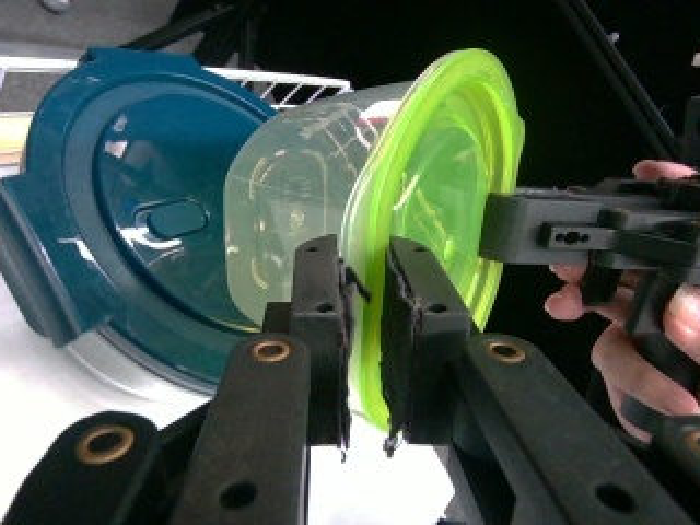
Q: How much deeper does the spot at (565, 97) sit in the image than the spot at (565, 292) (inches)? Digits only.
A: 32.1
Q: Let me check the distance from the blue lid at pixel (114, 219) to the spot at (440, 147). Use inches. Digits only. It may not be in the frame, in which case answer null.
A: 4.2
